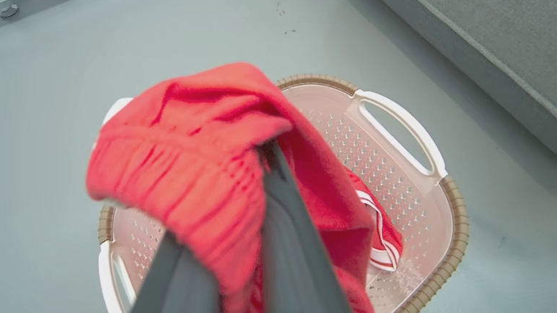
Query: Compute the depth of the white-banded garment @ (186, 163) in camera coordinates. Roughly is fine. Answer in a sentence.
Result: Looking through the camera, the white-banded garment @ (186, 163) is about 7 cm away.
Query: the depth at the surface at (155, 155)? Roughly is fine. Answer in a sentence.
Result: From the viewpoint of this photo, the surface at (155, 155) is 7 cm away.
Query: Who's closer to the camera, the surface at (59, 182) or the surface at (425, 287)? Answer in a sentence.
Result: Weighing the surface at (59, 182) against the surface at (425, 287) for camera distance, the nearer is the surface at (425, 287).
